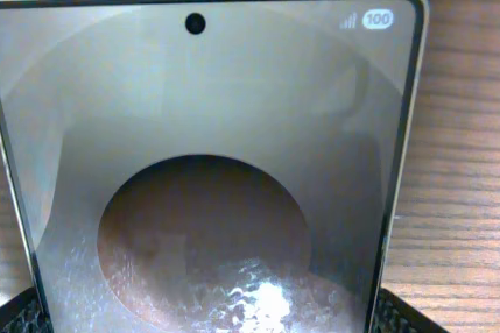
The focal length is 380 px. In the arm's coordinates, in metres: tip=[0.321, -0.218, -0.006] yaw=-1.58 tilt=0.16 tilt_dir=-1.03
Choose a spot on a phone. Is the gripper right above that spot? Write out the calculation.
Phone: at (202, 108)
Where the gripper would land: (205, 311)
Error right in the image ~ -0.001 m
Error up in the image ~ 0.052 m
Image right, in the arm's axes = (cos(yaw), sin(yaw)) = (cos(-1.58), sin(-1.58)) = (-0.009, -1.000)
Image up, in the arm's axes = (-sin(yaw), cos(yaw)) = (1.000, -0.009)
Move = error right * image right + error up * image up = -0.001 * (-0.009, -1.000) + 0.052 * (1.000, -0.009) = (0.052, 0.001) m
Goal = tip + move = (0.321, -0.218) + (0.052, 0.001) = (0.373, -0.217) m
Length of the move = sqrt(0.052**2 + 0.001**2) = 0.052 m
Lined up (within 0.02 m)? 0.052 >= 0.02, so no
